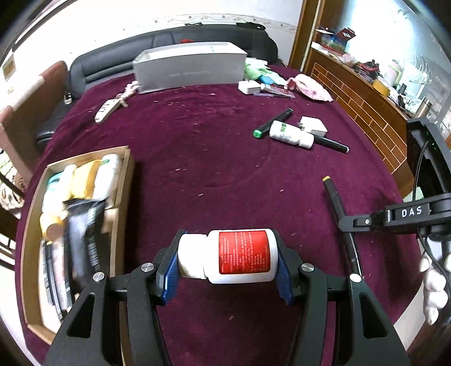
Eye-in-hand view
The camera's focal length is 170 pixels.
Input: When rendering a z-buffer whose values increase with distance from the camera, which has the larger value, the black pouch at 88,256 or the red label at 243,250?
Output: The black pouch
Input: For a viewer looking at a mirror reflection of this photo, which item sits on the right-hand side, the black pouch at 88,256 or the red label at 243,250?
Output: The black pouch
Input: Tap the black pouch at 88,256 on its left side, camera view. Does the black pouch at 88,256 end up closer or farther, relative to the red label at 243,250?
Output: Closer
